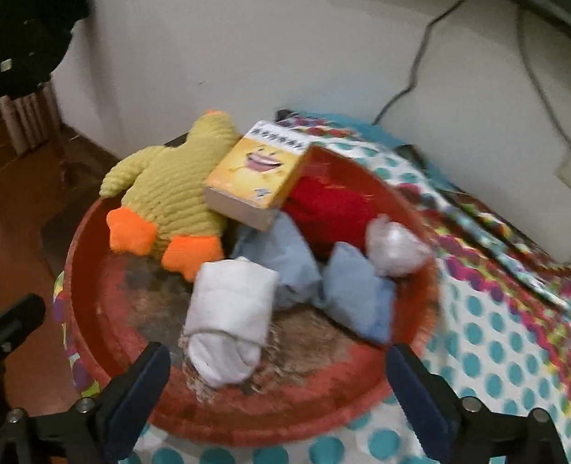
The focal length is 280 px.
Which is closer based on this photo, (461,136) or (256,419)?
(256,419)

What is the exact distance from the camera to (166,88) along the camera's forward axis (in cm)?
72.0

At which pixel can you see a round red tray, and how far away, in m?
[233, 414], 0.161 m

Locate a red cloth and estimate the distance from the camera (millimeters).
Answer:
[325,212], 227 millimeters

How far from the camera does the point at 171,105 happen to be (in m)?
0.756

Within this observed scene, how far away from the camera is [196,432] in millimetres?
120

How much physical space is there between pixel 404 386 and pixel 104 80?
1405 millimetres

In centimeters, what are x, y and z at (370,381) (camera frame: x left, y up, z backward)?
(-6.0, -10.2, -17.0)

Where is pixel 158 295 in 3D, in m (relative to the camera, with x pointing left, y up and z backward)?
(0.109, -0.052, -0.221)

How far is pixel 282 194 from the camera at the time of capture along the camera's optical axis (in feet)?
0.692

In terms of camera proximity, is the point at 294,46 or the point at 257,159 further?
the point at 294,46

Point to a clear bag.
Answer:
(394, 244)

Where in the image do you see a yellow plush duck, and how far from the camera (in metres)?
(173, 194), 0.207 metres

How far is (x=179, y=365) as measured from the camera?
0.597 ft

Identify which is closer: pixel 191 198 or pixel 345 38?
pixel 191 198

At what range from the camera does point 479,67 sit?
27.4 centimetres

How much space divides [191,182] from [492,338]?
31.9cm

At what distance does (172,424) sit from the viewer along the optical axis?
0.122 metres

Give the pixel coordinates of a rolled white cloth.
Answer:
(229,318)

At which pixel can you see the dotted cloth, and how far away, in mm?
(509, 345), 209 mm

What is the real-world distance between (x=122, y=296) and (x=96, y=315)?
0.031 metres

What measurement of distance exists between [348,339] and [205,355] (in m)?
0.112

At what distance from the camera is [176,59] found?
626 mm
